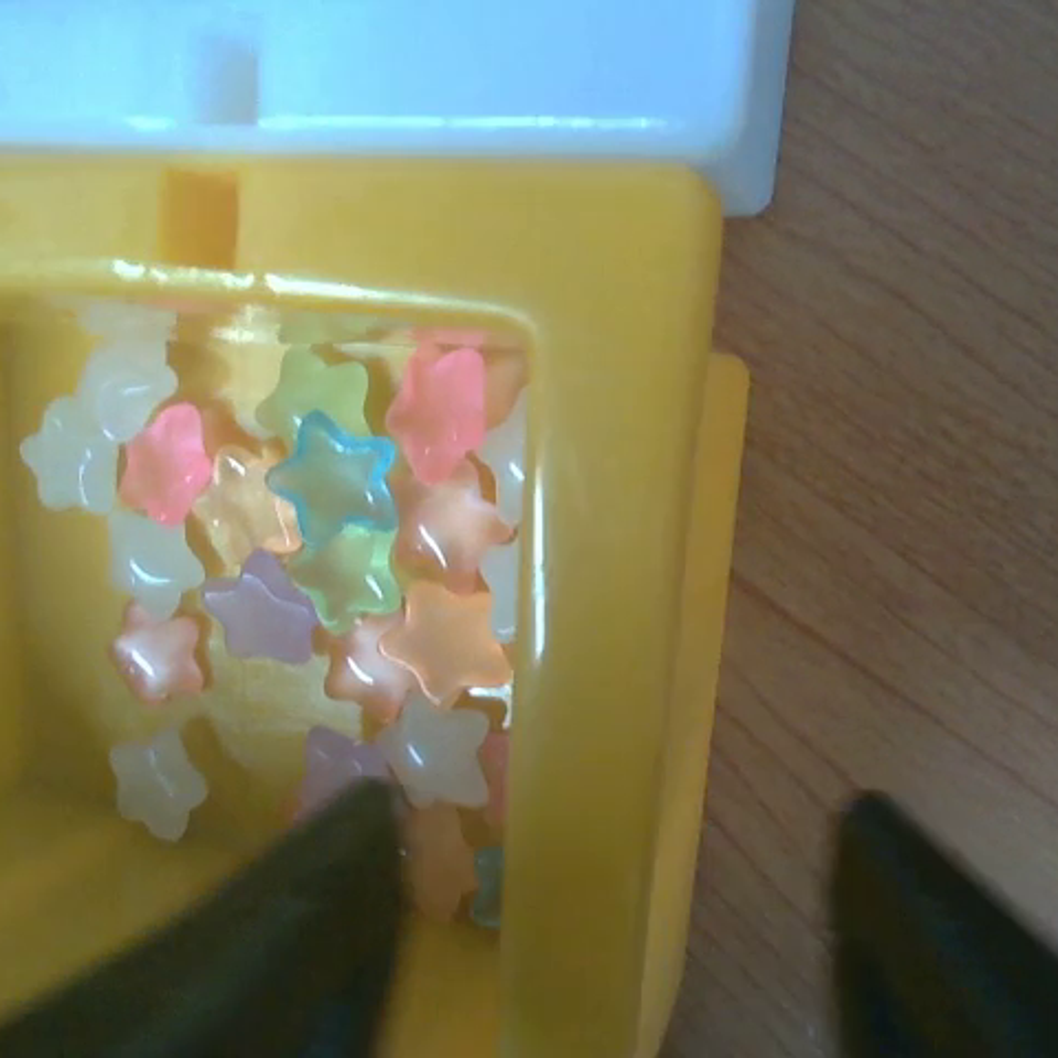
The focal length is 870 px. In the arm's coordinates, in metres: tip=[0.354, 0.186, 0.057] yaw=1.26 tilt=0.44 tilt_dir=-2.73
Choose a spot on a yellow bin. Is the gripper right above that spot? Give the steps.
Yellow bin: at (578, 263)
Going straight down, the gripper lands at: (691, 737)
Gap right in the picture ≈ 0.009 m (measured in the arm's xy plane; from this camera angle, the point appears left of the landing spot)
Gap up in the picture ≈ 0.054 m
Picture right, in the arm's axes = (cos(yaw), sin(yaw)) = (cos(1.26), sin(1.26)) = (0.306, 0.952)
Picture up, in the arm's axes = (-sin(yaw), cos(yaw)) = (-0.952, 0.306)
Move = gap right * picture right + gap up * picture up = 0.009 * (0.306, 0.952) + 0.054 * (-0.952, 0.306) = (-0.049, 0.025) m
Target = tip + move = (0.354, 0.186) + (-0.049, 0.025) = (0.305, 0.211) m
Length of the move = sqrt((-0.049)^2 + 0.025^2) = 0.055 m
Lined up (within 0.02 m)? 0.055 >= 0.02, so no
